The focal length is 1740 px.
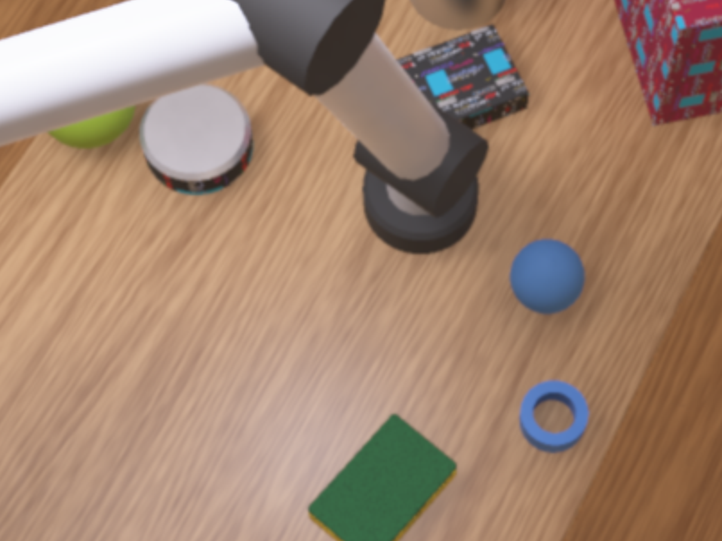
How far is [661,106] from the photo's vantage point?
1.359m

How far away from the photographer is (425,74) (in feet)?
4.529

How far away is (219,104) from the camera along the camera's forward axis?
4.478 ft

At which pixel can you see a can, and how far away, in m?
(197, 140), 1.353 m

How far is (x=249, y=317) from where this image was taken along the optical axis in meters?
1.332

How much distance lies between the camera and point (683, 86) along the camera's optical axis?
1.335m

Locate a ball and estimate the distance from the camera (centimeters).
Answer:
[547, 276], 128.0 centimeters

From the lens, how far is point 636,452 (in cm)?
204.5

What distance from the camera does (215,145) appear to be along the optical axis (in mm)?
1351

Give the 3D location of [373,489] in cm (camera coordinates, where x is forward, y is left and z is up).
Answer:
(125.0, -0.9, -15.7)

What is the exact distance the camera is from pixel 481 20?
142.2 cm
